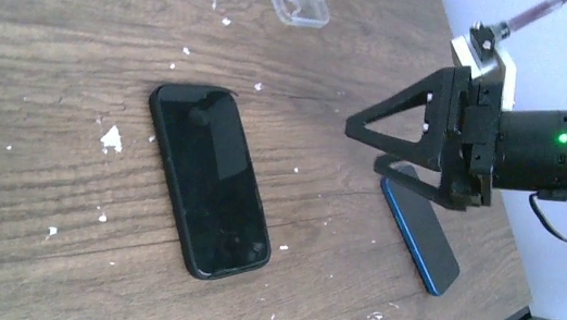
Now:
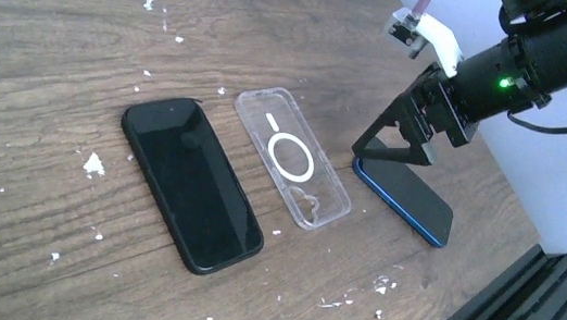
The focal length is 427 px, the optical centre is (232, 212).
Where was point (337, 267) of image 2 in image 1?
[335, 294]
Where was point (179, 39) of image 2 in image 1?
[226, 22]
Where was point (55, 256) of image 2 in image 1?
[53, 231]
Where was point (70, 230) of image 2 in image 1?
[73, 205]
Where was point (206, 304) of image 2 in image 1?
[199, 310]
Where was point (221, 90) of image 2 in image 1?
[257, 86]
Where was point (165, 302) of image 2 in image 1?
[158, 300]
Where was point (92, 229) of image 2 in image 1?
[97, 208]
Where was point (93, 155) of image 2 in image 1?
[114, 128]
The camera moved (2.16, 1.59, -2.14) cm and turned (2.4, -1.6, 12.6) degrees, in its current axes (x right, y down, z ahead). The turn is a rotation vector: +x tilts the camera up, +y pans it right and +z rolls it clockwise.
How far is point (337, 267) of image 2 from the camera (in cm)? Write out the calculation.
In image 1: (335, 294)
Lens distortion: small
With the camera's turn undone = (335, 294) rotated by (-2.4, 1.6, -12.6) degrees = (366, 287)
Disparity in x = 366 - 337 = 29 px
Pixels from centre = 366 - 232 = 134 px
Depth = (focal length · move right - pixels from centre · move ahead) / disparity = (427 · 2.16 - 134 · (-2.14)) / 29 = (922.32 - (-286.76)) / 29 = 1209.08 / 29 = 41.7 cm
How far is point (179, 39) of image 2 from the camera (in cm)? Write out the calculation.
In image 1: (226, 22)
Lens distortion: small
With the camera's turn undone = (226, 22) rotated by (-2.4, 1.6, -12.6) degrees = (199, 48)
Disparity in x = 199 - 179 = 20 px
Pixels from centre = 199 - 232 = -33 px
Depth = (focal length · move right - pixels from centre · move ahead) / disparity = (427 · 2.16 - (-33) · (-2.14)) / 20 = (922.32 - 70.62) / 20 = 851.7 / 20 = 42.6 cm
